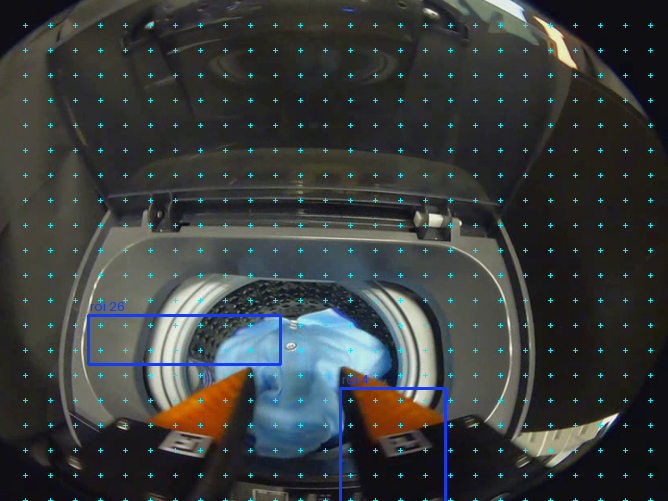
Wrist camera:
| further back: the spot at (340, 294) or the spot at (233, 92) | the spot at (340, 294) |
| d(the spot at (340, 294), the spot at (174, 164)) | 0.205m |
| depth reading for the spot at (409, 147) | 0.181m |
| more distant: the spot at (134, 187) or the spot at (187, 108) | the spot at (134, 187) |
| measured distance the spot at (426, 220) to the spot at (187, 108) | 0.214m |
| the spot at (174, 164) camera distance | 0.188m |
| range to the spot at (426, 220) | 0.214m |
